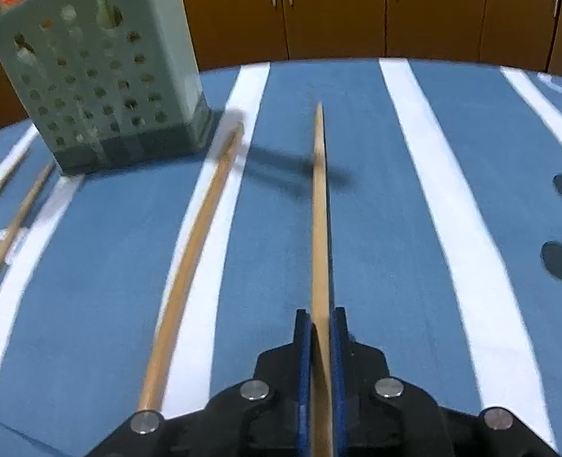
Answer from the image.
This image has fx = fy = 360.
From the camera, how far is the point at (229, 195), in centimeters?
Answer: 20
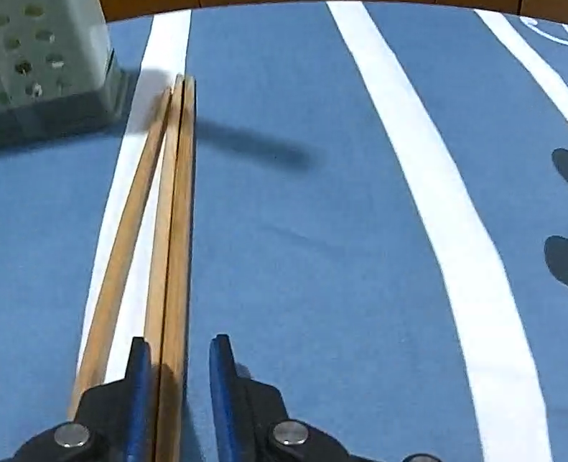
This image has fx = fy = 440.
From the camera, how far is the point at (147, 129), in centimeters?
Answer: 21
